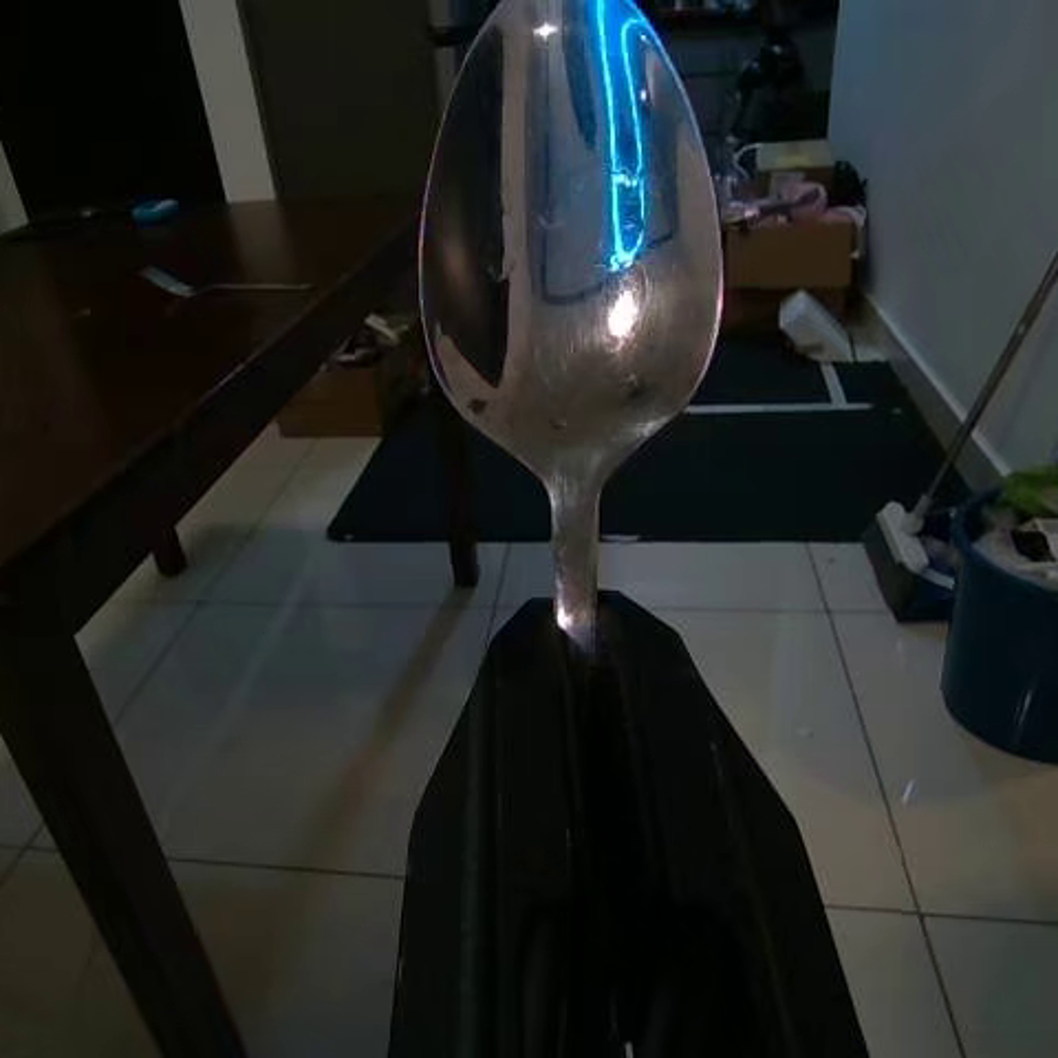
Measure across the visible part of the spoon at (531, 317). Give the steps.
Physical size ≈ 4.0 cm
Edge pixels: (424, 317), (719, 317)
Size in pixels = 719 - 424 = 295 px
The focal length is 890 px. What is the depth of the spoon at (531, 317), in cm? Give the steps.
Distance = focal length * physical size / size in pixels = 890 * 4.0 / 295 = 12.1 cm
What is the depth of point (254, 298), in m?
0.937
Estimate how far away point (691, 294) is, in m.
0.115
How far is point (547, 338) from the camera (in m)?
0.113
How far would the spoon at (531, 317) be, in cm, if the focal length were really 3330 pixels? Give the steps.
Distance = focal length * physical size / size in pixels = 3330 * 4.0 / 295 = 45.2 cm
